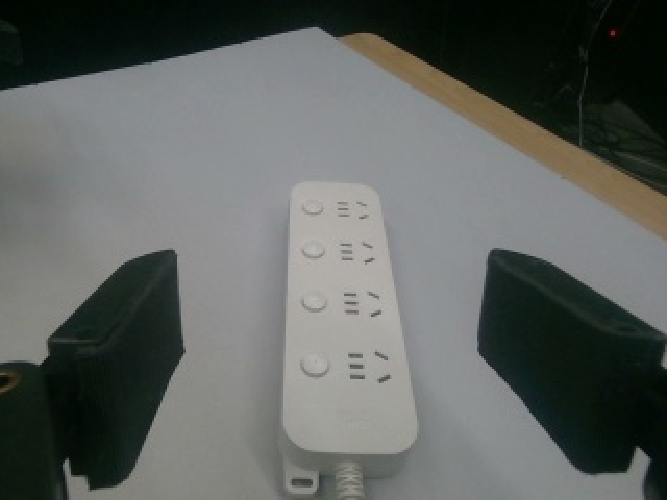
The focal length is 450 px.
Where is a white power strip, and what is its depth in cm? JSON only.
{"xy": [349, 421], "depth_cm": 21.9}
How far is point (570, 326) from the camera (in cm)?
7.4
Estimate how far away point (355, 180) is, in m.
0.402
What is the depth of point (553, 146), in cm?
46.6
